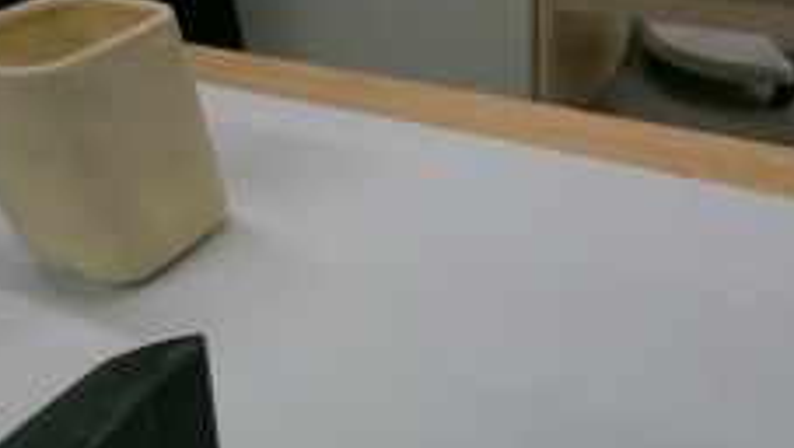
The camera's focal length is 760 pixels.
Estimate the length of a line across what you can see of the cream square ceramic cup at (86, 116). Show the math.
Real span ≈ 13.4 cm
Edge pixels: (29, 1), (162, 267)
Span in pixels = √((162 - 29)² + (267 - 1)²) = 297 px
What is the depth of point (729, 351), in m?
0.309
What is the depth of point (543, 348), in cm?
31.4
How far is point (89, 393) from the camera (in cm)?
7.7
